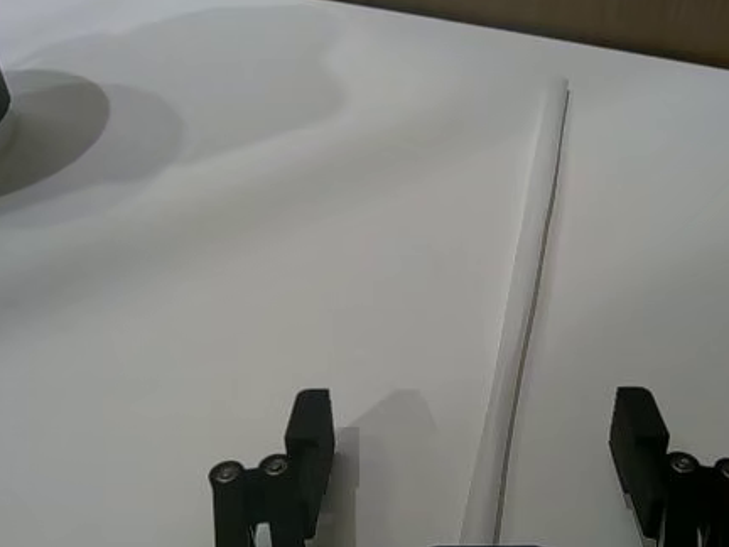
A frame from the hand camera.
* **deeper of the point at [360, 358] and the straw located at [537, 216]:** straw located at [537, 216]
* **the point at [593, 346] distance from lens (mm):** 208
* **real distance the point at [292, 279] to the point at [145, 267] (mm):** 51
